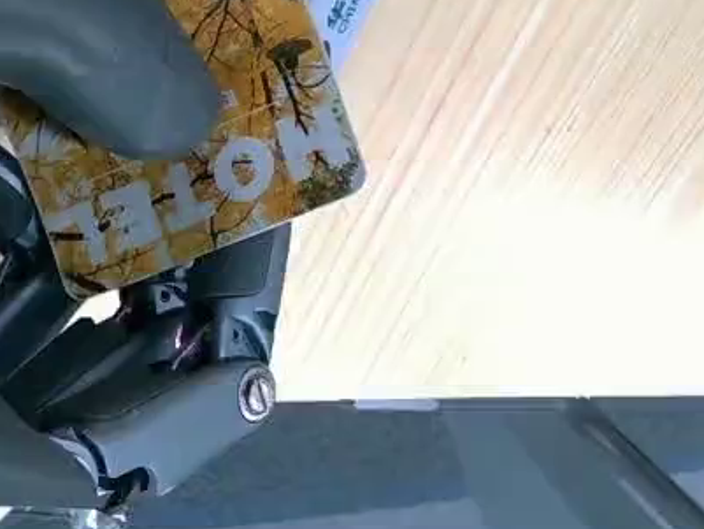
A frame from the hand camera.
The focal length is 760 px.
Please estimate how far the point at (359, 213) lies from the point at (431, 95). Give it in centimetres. 3.7
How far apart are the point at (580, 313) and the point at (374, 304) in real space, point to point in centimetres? 12.1
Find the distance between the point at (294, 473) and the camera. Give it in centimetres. 168.2
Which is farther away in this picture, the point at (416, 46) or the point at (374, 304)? point at (374, 304)
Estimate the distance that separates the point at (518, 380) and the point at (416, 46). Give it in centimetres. 19.2
